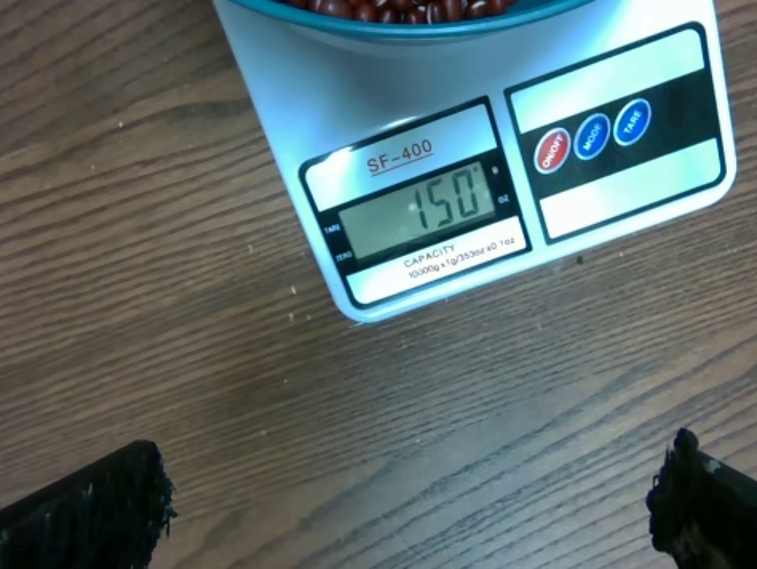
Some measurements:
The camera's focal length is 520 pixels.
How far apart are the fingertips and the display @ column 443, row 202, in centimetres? 10.7 cm
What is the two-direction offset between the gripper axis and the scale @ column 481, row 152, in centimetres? 2.1 cm right; 3.6 cm up
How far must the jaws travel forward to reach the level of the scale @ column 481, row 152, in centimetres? 10.8 cm
